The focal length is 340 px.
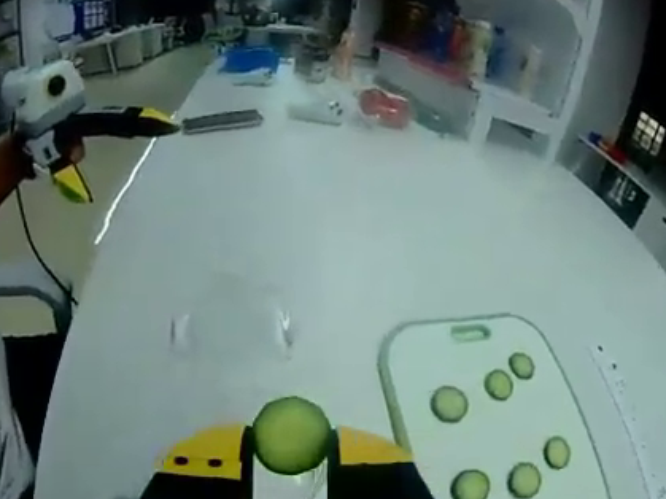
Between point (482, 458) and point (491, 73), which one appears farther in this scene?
point (491, 73)

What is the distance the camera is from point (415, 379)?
254 millimetres

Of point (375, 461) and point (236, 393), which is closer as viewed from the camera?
point (375, 461)

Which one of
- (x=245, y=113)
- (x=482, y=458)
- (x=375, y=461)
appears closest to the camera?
(x=375, y=461)

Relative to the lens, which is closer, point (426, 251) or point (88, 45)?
point (426, 251)

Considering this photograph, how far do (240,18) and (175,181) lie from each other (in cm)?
650.2

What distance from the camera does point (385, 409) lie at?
23.5 cm

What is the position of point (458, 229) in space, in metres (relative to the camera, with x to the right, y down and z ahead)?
(0.177, -0.029, 0.450)

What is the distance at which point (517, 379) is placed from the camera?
0.264 meters

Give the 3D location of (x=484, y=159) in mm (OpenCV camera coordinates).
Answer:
(359, -212, 716)

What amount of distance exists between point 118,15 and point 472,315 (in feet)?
24.538

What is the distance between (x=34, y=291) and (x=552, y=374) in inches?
25.69

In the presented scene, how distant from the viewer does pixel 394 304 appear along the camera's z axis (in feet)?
1.053

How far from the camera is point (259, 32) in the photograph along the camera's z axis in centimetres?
452.2

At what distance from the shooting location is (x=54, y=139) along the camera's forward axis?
0.240m

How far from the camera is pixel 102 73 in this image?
4102mm

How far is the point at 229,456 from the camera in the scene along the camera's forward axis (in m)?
0.081

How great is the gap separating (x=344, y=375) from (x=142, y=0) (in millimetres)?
7313

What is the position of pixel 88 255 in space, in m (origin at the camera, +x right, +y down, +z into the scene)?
(-1.228, 0.013, 1.368)

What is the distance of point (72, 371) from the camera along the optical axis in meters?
0.197

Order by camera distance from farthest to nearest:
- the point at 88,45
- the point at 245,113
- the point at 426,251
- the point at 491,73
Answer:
the point at 88,45 > the point at 491,73 > the point at 245,113 > the point at 426,251

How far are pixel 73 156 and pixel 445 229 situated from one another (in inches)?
18.18

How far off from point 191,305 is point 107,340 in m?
0.084
